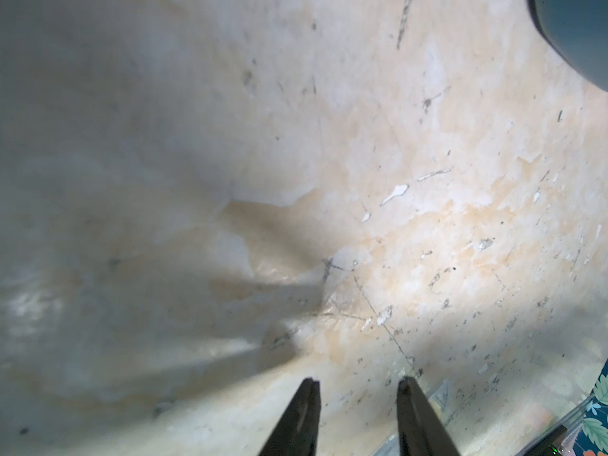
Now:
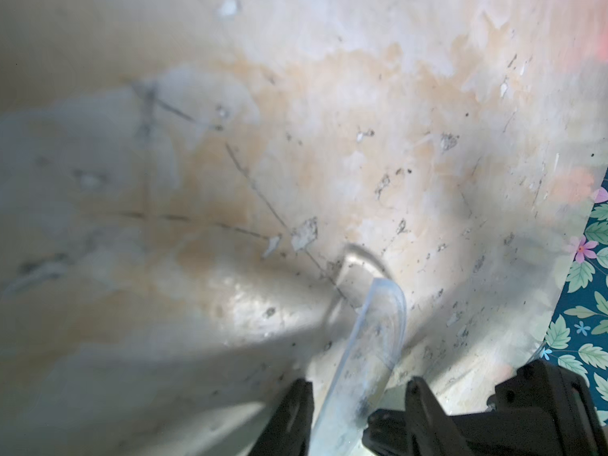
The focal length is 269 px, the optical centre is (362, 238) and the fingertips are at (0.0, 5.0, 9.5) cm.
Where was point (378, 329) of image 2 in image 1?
[421, 373]
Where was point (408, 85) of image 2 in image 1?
[457, 219]
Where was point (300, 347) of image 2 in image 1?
[372, 382]
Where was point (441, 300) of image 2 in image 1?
[474, 353]
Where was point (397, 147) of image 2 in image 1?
[447, 256]
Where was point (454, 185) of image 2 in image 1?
[489, 270]
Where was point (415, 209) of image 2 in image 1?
[457, 291]
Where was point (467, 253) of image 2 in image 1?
[499, 317]
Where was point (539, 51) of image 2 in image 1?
[573, 159]
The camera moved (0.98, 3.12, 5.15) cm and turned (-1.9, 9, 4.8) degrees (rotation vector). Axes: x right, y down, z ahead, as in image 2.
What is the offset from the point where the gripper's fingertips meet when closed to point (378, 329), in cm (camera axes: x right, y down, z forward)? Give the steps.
Match in image 1: (421, 373)
Lens distortion: small, but non-square pixels can throw off triangulation
Depth ≈ 11.8 cm
Right of the camera ≈ 0.7 cm
Down from the camera ≈ 3.7 cm
From the fingertips = (right, down, depth) - fingertips = (0.7, 3.7, 11.8) - (0.0, 5.0, 9.5) = (0.7, -1.3, 2.3) cm
Would closing now pinch that exact spot? no
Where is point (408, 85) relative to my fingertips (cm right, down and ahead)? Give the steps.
Match in image 1: (457, 219)
Lens distortion: small
Without the rotation = (457, 219) rotated by (1.9, -9, -4.8) degrees = (410, 205)
Parallax in y = 205 - 85 = 120 px
Pixels from centre = 205 - 238 = -33 px
Depth = (focal length · move down - pixels from centre · move ahead) / parallax = (269 · 3.12 - (-33) · 5.15) / 120 = (839.28 - (-169.95)) / 120 = 1009.23 / 120 = 8.4 cm
Right of the camera ≈ 1.4 cm
Down from the camera ≈ -4.5 cm
From the fingertips = (right, down, depth) - fingertips = (1.4, -4.5, 8.4) - (0.0, 5.0, 9.5) = (1.4, -9.5, -1.1) cm
Would closing now pinch that exact spot? no
